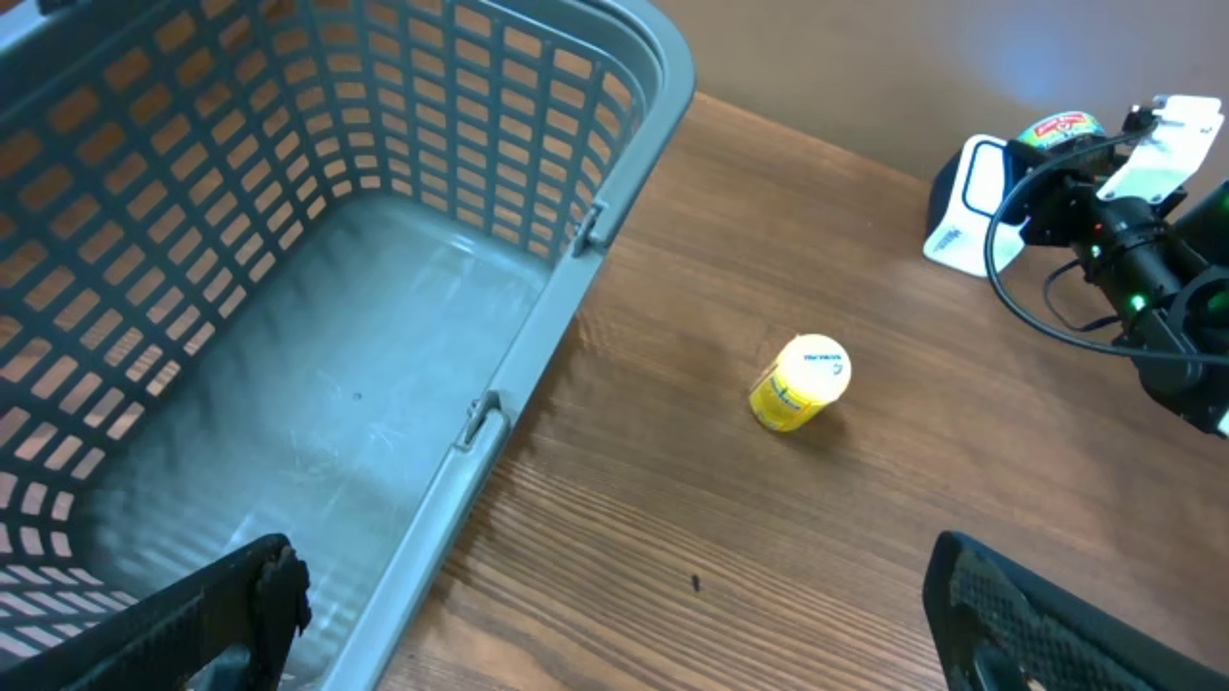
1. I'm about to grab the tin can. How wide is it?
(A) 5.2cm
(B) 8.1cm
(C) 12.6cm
A
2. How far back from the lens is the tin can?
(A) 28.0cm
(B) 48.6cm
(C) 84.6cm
B
